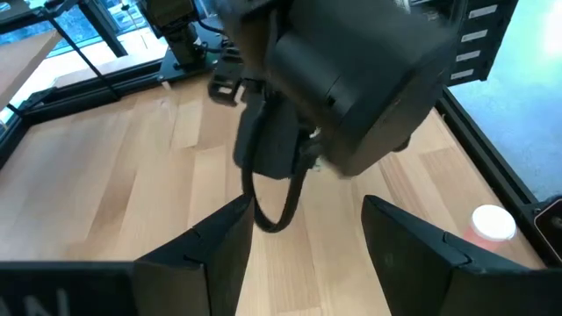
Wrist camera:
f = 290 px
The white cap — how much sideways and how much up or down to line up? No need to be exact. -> 14 centimeters to the right; 6 centimeters down
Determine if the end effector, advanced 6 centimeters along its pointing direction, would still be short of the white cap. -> yes
